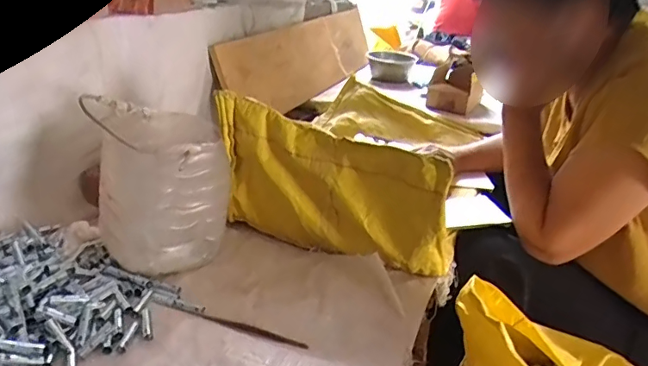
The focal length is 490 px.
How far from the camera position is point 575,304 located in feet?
2.45

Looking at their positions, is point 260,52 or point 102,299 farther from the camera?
point 260,52

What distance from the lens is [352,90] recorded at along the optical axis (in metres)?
1.11

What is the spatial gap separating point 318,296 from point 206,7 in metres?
0.56

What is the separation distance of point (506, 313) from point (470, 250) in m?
0.17

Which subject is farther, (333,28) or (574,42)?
(333,28)

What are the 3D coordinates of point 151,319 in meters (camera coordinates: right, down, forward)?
(-0.187, 0.148, 0.527)

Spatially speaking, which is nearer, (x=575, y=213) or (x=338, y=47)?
(x=575, y=213)

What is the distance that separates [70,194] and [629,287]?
2.733ft

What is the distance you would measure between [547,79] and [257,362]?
0.62 m

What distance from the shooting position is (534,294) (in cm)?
77.2

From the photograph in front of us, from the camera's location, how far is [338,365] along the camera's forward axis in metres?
0.50

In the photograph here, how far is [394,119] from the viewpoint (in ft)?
3.62

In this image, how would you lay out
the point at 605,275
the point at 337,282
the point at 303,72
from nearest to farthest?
the point at 337,282, the point at 605,275, the point at 303,72

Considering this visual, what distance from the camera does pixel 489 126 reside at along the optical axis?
113.5 cm

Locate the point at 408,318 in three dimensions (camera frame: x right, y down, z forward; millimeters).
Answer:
(98, 157, 563)

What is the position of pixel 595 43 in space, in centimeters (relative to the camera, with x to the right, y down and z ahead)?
(29.7, -15.2, 53.0)

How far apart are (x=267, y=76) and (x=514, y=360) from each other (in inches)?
29.44

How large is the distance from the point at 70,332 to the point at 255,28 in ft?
2.26

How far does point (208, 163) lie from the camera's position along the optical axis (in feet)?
1.93

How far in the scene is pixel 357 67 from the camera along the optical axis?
4.383 feet

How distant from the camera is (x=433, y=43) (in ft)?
6.60

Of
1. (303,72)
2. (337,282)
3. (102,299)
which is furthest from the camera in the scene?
(303,72)
